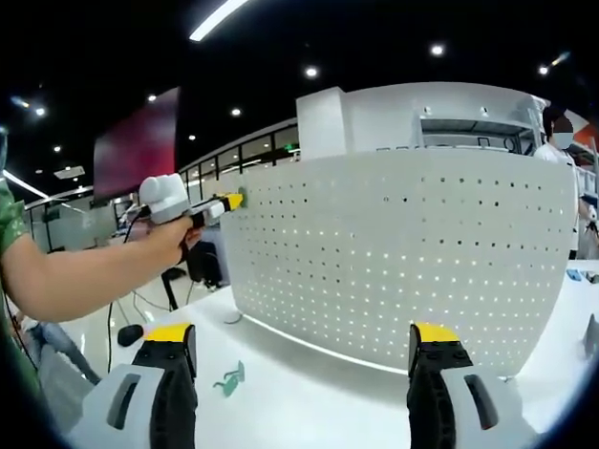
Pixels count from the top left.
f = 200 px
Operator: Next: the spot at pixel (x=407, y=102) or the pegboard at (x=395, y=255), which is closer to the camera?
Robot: pegboard at (x=395, y=255)
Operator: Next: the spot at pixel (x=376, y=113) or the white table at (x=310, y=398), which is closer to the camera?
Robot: white table at (x=310, y=398)
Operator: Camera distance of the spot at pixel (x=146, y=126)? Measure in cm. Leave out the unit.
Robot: 52.5
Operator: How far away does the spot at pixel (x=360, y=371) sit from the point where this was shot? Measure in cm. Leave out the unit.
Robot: 29.0
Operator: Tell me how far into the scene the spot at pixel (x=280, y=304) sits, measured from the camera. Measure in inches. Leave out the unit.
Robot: 16.0
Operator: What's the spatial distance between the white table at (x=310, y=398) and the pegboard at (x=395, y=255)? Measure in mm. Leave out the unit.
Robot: 271
